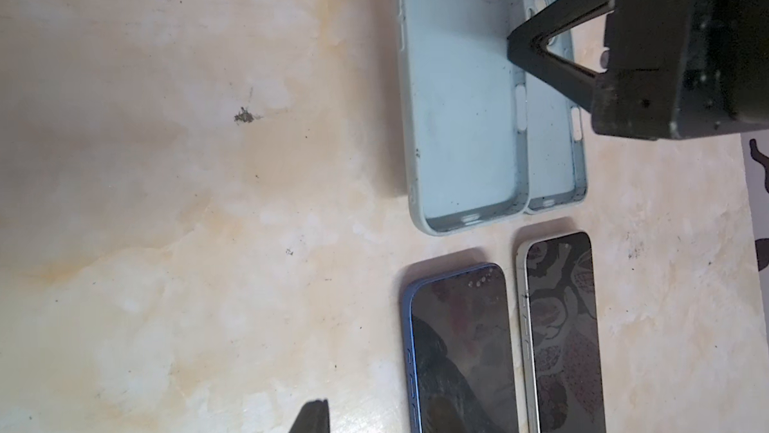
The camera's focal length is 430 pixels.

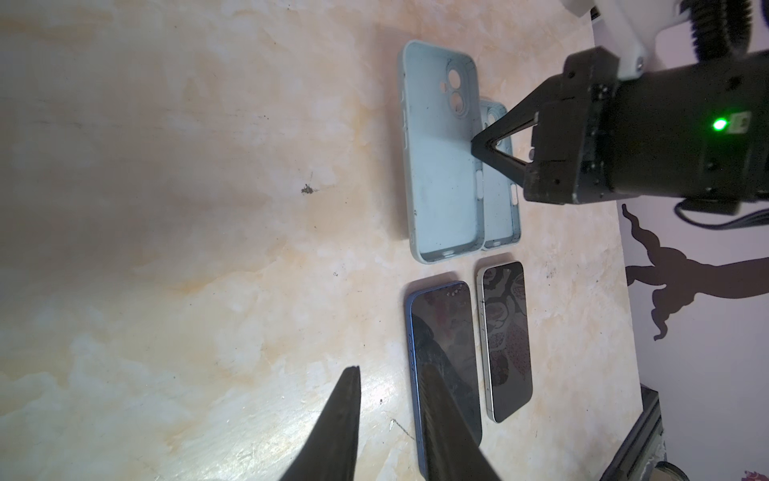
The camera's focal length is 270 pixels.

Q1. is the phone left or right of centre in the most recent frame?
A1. right

